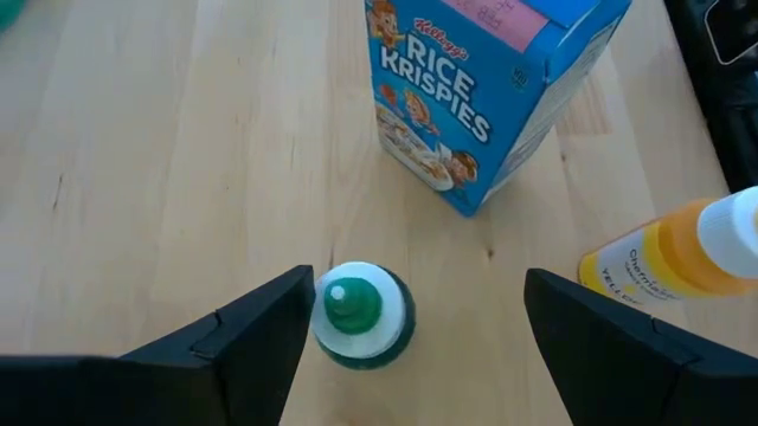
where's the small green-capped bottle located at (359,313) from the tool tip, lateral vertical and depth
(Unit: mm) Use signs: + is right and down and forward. [-16, 3, -11]
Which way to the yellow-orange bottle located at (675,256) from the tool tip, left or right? right
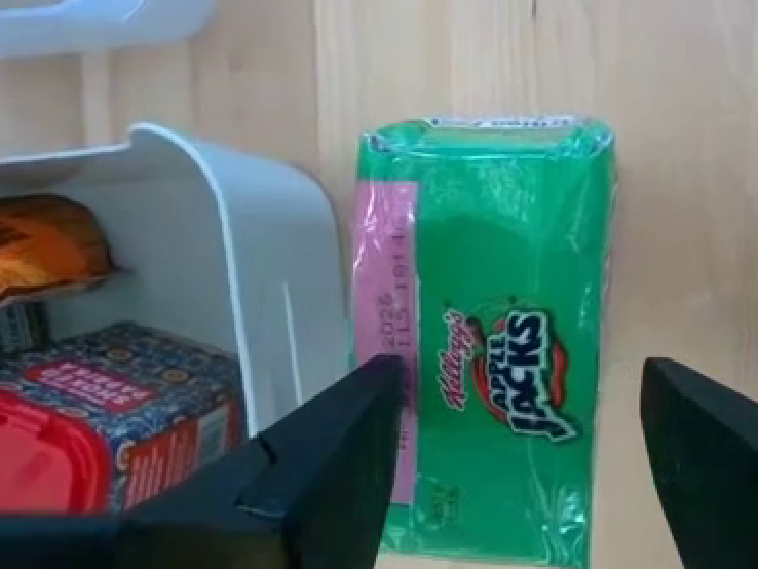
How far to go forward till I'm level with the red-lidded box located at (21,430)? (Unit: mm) 47
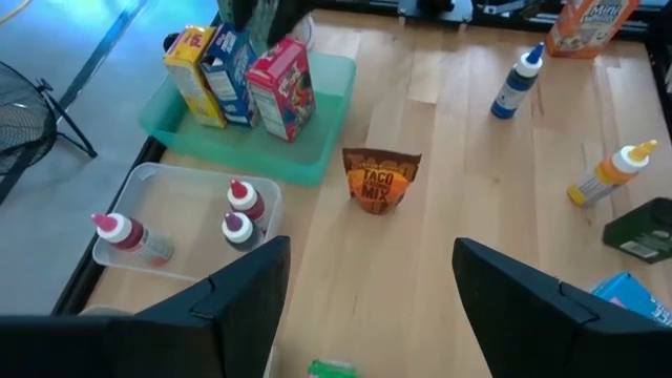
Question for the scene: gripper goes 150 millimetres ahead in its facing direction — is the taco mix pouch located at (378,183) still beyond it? Yes
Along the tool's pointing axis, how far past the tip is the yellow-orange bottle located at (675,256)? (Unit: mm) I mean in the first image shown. 27
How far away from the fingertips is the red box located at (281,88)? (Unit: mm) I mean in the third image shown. 343
